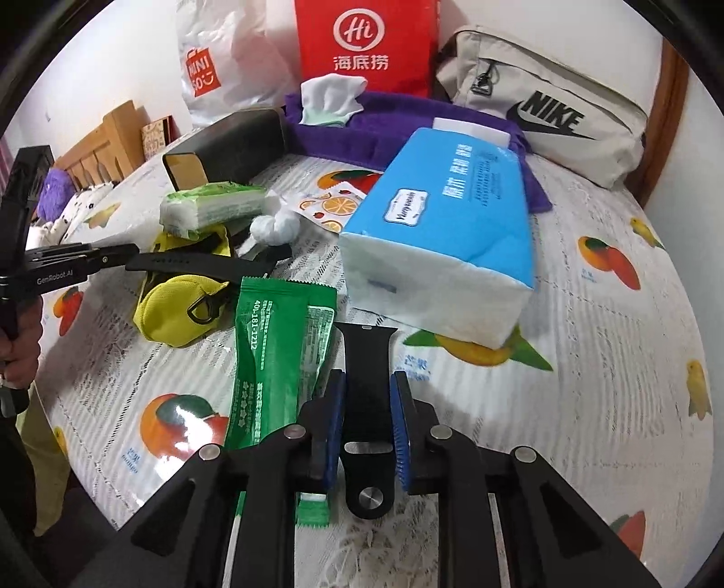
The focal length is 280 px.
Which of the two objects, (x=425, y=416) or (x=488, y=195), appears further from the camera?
(x=488, y=195)

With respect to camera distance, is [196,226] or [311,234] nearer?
[196,226]

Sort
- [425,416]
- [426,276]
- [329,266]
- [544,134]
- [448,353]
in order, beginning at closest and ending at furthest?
[425,416] → [426,276] → [448,353] → [329,266] → [544,134]

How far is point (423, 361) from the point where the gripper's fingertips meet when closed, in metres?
0.03

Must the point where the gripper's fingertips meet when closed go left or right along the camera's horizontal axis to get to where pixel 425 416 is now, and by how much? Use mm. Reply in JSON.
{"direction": "right", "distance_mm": 18}

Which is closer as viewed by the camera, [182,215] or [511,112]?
[182,215]

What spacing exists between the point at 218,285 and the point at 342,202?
0.378ft

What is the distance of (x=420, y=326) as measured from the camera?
14.8cm

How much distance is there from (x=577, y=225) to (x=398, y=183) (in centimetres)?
21.1

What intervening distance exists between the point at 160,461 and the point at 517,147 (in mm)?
403

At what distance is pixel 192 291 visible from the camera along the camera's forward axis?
5.18 inches

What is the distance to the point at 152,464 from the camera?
99 mm

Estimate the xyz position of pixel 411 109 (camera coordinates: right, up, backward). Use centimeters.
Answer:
(6.7, 30.9, -35.2)

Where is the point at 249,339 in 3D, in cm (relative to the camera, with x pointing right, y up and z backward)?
(-6.0, -1.6, -13.2)

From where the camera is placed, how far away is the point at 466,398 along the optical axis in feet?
0.41

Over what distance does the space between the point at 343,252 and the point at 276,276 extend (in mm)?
67

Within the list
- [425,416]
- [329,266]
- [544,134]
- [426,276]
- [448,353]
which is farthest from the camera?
[544,134]

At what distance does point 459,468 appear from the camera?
6.0 centimetres

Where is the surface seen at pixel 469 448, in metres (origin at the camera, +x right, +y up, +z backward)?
(0.029, -0.040, -0.068)

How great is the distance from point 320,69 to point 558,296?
50.1 centimetres

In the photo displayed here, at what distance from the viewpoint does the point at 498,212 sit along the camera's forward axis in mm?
119

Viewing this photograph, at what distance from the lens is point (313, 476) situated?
0.205 feet

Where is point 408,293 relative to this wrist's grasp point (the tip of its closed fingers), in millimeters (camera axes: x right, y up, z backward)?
(18, 43, -1)

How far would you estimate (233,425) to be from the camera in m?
0.11

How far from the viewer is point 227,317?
0.15 m

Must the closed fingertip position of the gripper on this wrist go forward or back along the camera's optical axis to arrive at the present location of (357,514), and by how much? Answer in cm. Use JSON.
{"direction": "back", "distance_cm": 3.6}

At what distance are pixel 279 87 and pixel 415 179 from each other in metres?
0.45
